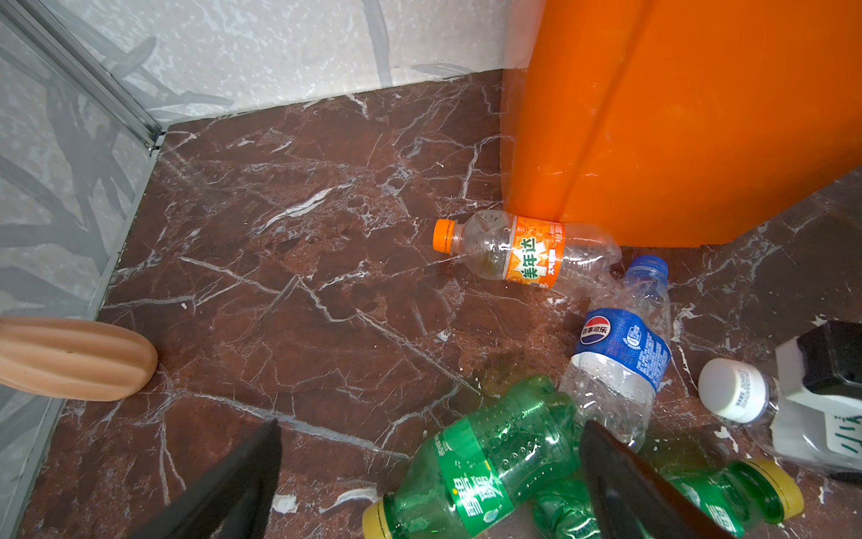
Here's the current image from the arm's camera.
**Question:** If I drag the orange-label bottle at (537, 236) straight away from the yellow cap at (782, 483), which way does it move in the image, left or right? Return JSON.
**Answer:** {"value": "left"}

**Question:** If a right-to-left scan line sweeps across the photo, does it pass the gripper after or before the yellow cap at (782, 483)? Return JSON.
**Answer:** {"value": "after"}

